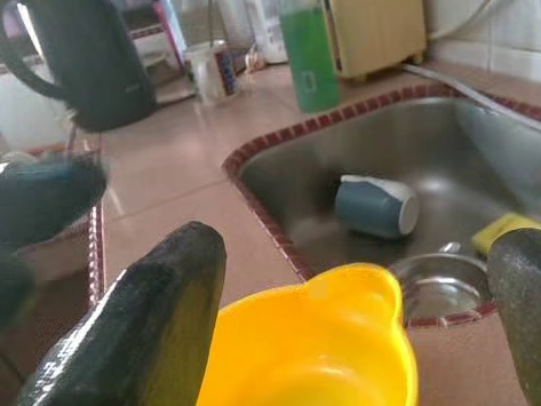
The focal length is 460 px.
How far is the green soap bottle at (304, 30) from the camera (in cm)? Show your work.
True size: about 5.8 cm
Edges: (282, 35), (325, 27)
Apparent size = sqrt((325 - 282)^2 + (35 - 27)^2) = 44 px
Depth = focal length * true size / apparent size = 460 * 5.8 / 44 = 60.6 cm
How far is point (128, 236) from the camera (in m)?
0.46
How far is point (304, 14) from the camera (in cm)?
59.3
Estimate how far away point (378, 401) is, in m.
0.21
